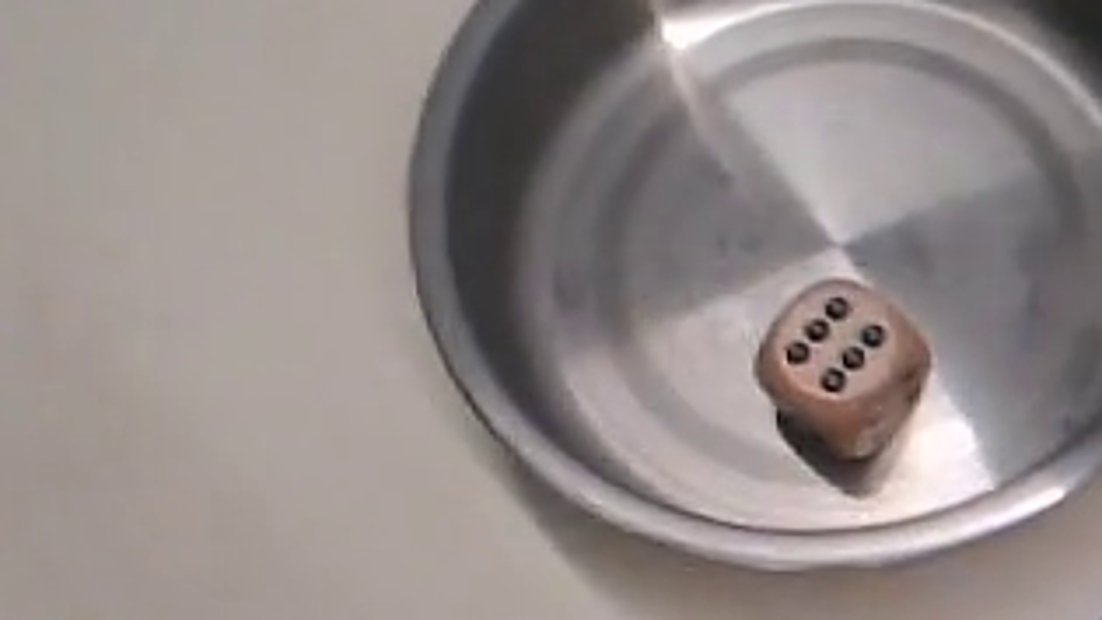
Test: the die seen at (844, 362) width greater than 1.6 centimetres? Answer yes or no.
Yes.

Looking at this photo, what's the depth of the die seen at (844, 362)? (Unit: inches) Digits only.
14.2

